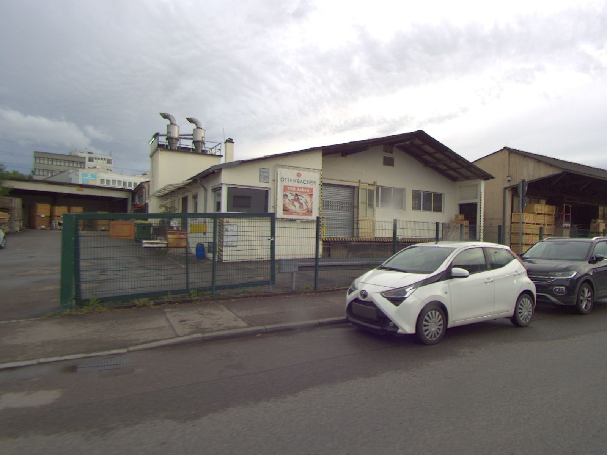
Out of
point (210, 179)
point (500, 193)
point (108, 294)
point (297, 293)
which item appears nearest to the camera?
point (108, 294)

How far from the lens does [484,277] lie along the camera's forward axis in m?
6.02

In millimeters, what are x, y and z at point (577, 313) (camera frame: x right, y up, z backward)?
(5535, -1669, -7398)

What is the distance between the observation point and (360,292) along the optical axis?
577 centimetres

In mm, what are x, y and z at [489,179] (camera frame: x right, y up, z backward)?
(13769, 3431, -27344)

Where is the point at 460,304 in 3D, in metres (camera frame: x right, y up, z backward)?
(2.43, -1.14, -5.72)

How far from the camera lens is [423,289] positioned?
539 centimetres

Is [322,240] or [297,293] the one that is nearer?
[297,293]

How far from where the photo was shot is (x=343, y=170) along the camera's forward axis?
2075 cm

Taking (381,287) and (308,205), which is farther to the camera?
(308,205)

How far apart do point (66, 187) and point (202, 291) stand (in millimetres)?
40400

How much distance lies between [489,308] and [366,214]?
15.6m

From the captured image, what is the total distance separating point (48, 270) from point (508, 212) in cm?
2710

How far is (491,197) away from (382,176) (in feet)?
34.5

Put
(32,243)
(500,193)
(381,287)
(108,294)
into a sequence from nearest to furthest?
(381,287)
(108,294)
(32,243)
(500,193)

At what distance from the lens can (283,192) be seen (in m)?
16.5

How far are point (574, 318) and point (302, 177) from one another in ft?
39.0

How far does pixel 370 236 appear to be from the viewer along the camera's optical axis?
19023 mm

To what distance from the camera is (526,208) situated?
87.4 ft

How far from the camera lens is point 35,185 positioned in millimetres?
38640

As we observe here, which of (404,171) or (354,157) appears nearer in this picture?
(354,157)

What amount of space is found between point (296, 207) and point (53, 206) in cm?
3588

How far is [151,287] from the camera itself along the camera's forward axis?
25.5ft
